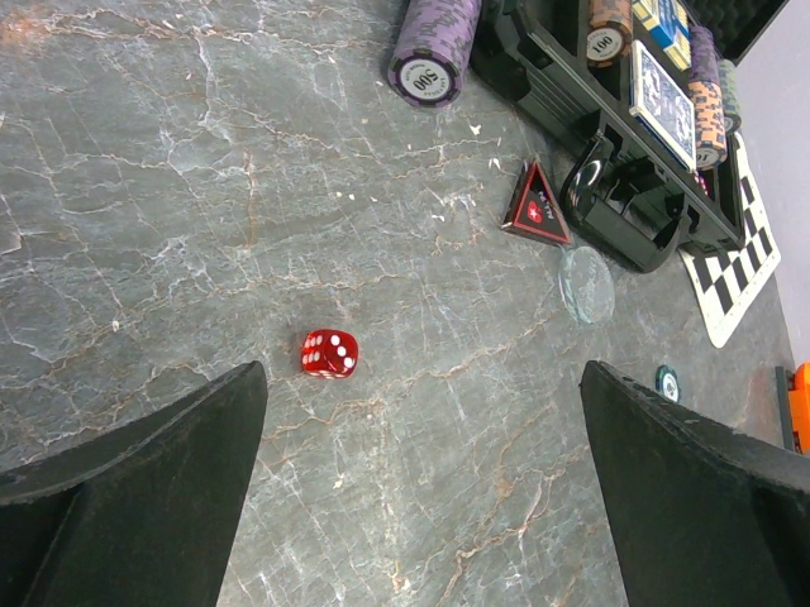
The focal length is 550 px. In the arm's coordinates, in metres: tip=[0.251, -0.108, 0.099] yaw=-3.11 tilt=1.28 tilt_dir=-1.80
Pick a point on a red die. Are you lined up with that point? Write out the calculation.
Red die: at (329, 348)
Going straight down, the gripper lands at: (268, 406)
Error right in the image ≈ 0.016 m
Error up in the image ≈ 0.024 m
Image right, in the arm's axes = (cos(yaw), sin(yaw)) = (cos(-3.11), sin(-3.11)) = (-1.000, -0.032)
Image up, in the arm's axes = (-sin(yaw), cos(yaw)) = (0.032, -1.000)
Move = error right × image right + error up × image up = 0.016 × (-1.000, -0.032) + 0.024 × (0.032, -1.000) = (-0.015, -0.025) m
Target = tip + move = (0.251, -0.108) + (-0.015, -0.025) = (0.236, -0.133) m
Length of the move = √((-0.015)² + (-0.025)²) = 0.029 m
Lined up (within 0.02 m)? 0.029 ≥ 0.02, so no
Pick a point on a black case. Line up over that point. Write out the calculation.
Black case: at (628, 182)
Going straight down, the gripper lands at: (268, 406)
Error right in the image ≈ 0.256 m
Error up in the image ≈ 0.181 m
Image right, in the arm's axes = (cos(yaw), sin(yaw)) = (cos(-3.11), sin(-3.11)) = (-1.000, -0.032)
Image up, in the arm's axes = (-sin(yaw), cos(yaw)) = (0.032, -1.000)
Move = error right × image right + error up × image up = 0.256 × (-1.000, -0.032) + 0.181 × (0.032, -1.000) = (-0.250, -0.189) m
Target = tip + move = (0.251, -0.108) + (-0.250, -0.189) = (0.001, -0.297) m
Length of the move = √((-0.250)² + (-0.189)²) = 0.313 m
Lined up already (within 0.02 m)? 0.313 ≥ 0.02, so no
